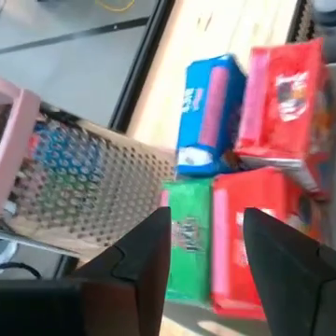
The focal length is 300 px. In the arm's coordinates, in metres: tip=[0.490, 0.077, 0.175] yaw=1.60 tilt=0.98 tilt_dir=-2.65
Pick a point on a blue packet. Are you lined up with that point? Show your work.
Blue packet: at (207, 117)
Going straight down, the gripper lands at: (317, 280)
Gap right in the picture ≈ -0.020 m
Gap up in the picture ≈ 0.081 m
Picture right, in the arm's axes = (cos(yaw), sin(yaw)) = (cos(1.60), sin(1.60)) = (-0.029, 1.000)
Picture up, in the arm's axes = (-sin(yaw), cos(yaw)) = (-1.000, -0.029)
Move = gap right × picture right + gap up × picture up = -0.020 × (-0.029, 1.000) + 0.081 × (-1.000, -0.029) = (-0.080, -0.022) m
Target = tip + move = (0.490, 0.077) + (-0.080, -0.022) = (0.410, 0.055) m
Length of the move = √((-0.080)² + (-0.022)²) = 0.083 m
Lined up (within 0.02 m)? 0.083 ≥ 0.02, so no
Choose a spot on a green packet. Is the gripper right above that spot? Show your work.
Green packet: at (189, 229)
Going straight down, the gripper lands at: (317, 280)
Gap right in the picture ≈ -0.041 m
Gap up in the picture ≈ 0.017 m
Picture right, in the arm's axes = (cos(yaw), sin(yaw)) = (cos(1.60), sin(1.60)) = (-0.029, 1.000)
Picture up, in the arm's axes = (-sin(yaw), cos(yaw)) = (-1.000, -0.029)
Move = gap right × picture right + gap up × picture up = -0.041 × (-0.029, 1.000) + 0.017 × (-1.000, -0.029) = (-0.016, -0.041) m
Target = tip + move = (0.490, 0.077) + (-0.016, -0.041) = (0.474, 0.036) m
Length of the move = √((-0.016)² + (-0.041)²) = 0.044 m
Lined up (within 0.02 m)? 0.044 ≥ 0.02, so no
